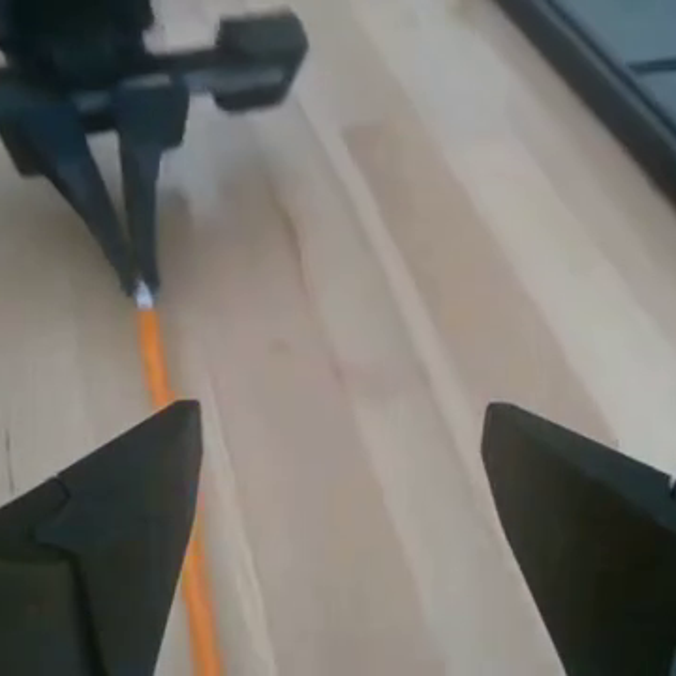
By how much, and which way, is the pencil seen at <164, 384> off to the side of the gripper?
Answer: Should be 60 millimetres left.
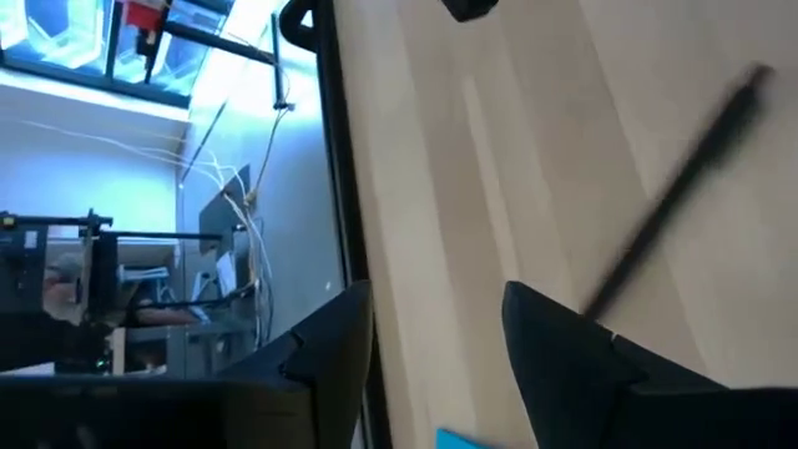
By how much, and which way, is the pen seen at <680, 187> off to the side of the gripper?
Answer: Should be 119 millimetres right.
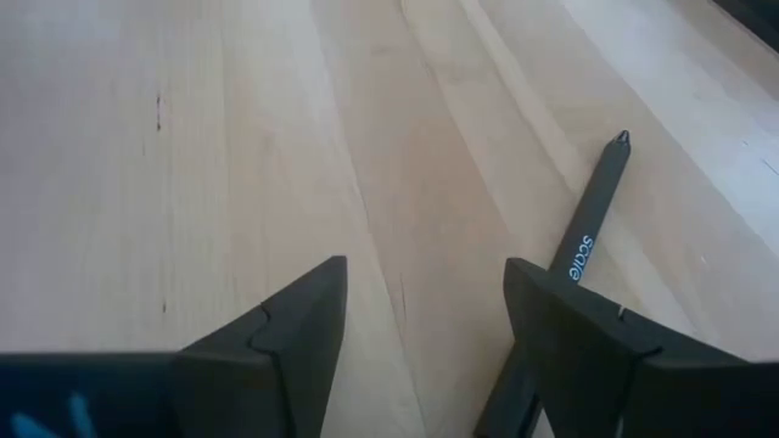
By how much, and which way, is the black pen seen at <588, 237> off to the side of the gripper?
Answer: Should be 59 millimetres right.
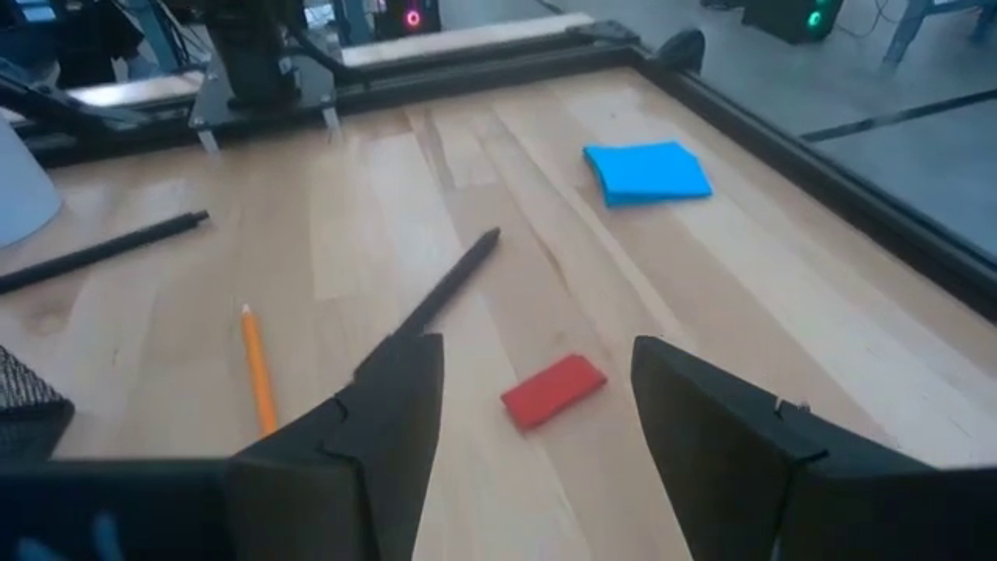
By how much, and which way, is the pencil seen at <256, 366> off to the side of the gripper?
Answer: Should be 133 millimetres left.
